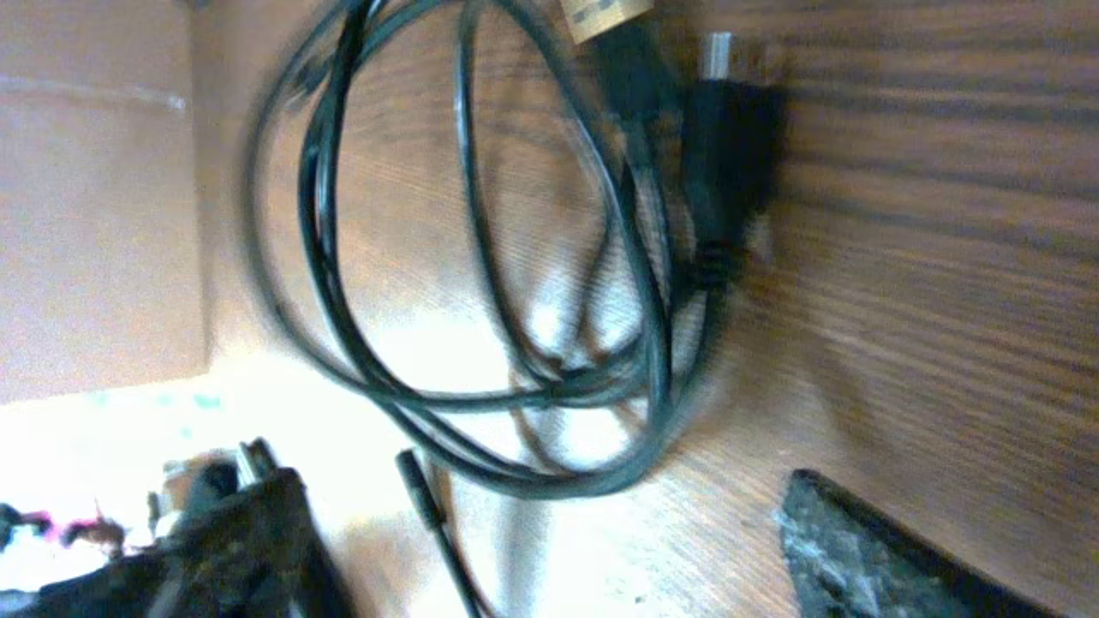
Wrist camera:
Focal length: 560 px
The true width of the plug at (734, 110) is 21 mm.
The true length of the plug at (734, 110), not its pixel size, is 56 mm.
